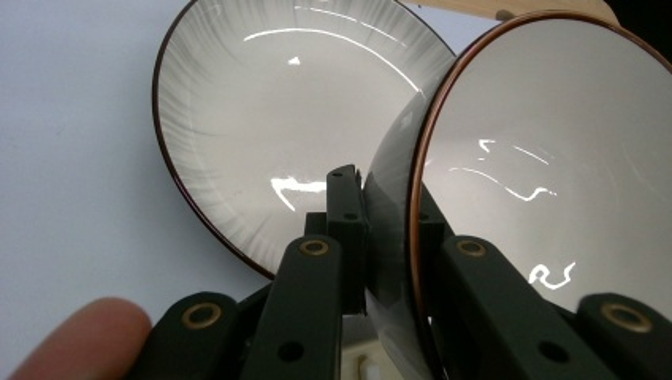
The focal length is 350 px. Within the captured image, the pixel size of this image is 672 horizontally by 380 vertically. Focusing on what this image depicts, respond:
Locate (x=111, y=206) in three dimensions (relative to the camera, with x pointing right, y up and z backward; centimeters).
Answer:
(-9.3, -0.7, -14.1)

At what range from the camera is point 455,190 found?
0.486 ft

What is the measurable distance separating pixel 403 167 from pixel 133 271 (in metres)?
0.119

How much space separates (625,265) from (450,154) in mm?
80

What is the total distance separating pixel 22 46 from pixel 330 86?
0.466ft

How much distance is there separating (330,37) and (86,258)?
16.5cm

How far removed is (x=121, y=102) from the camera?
15.7 cm

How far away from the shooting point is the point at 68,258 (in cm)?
13.0

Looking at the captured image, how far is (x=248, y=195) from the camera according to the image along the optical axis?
0.163 meters

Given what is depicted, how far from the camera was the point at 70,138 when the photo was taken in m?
0.143

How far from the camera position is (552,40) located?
107mm

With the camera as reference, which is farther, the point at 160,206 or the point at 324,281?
the point at 160,206

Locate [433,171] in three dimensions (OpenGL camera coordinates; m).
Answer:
(0.041, 0.008, -0.144)

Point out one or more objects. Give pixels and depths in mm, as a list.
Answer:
- ribbed white plate [260, 102]: 178 mm
- glazed bowl [547, 157]: 149 mm

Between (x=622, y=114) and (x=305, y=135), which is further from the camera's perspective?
(x=305, y=135)

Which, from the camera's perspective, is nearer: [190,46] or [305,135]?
[190,46]

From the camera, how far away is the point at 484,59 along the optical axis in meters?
0.105

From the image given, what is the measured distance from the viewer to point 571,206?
0.488 feet
